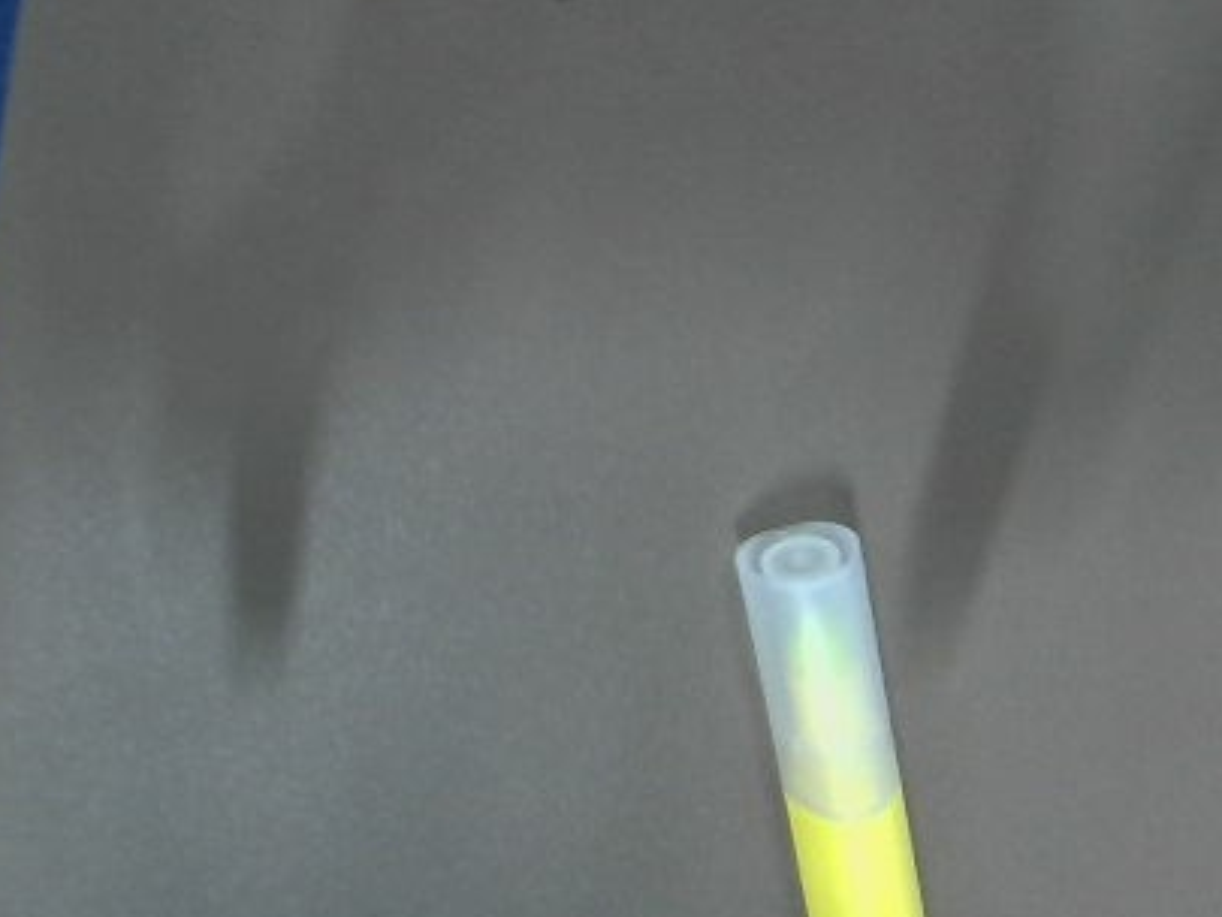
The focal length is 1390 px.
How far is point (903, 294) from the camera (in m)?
0.177
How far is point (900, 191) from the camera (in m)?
0.173
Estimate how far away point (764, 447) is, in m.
0.183
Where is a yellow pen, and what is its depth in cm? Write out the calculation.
Position in the image: (807, 607)
Endpoints: (779, 769), (895, 749)
Apparent size = √((895 - 779)² + (769 - 749)²) = 118 px
Real size ≈ 1.6 cm
Distance from the camera = focal length × real size / apparent size = 1390 × 1.6 / 118 = 18.8 cm
